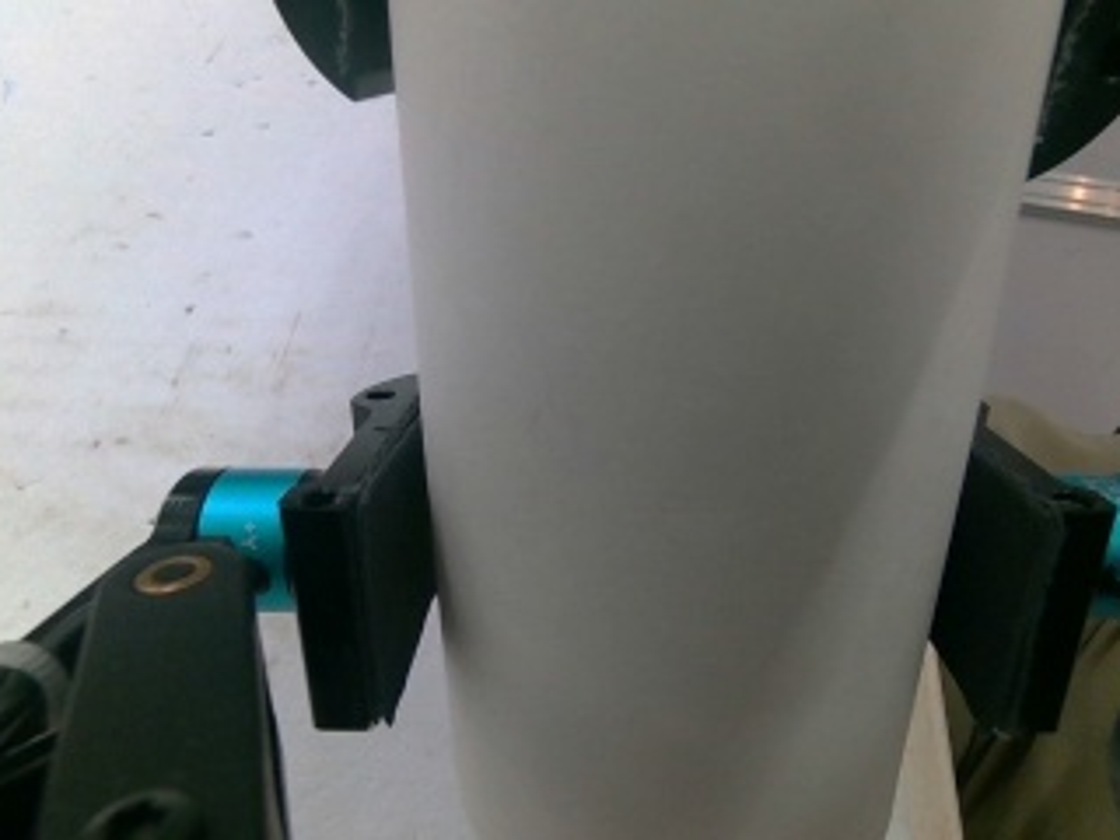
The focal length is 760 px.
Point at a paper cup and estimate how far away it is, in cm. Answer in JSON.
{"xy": [708, 404], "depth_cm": 6.1}
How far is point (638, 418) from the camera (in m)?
0.062
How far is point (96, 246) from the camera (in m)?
0.238
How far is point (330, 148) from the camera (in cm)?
26.5
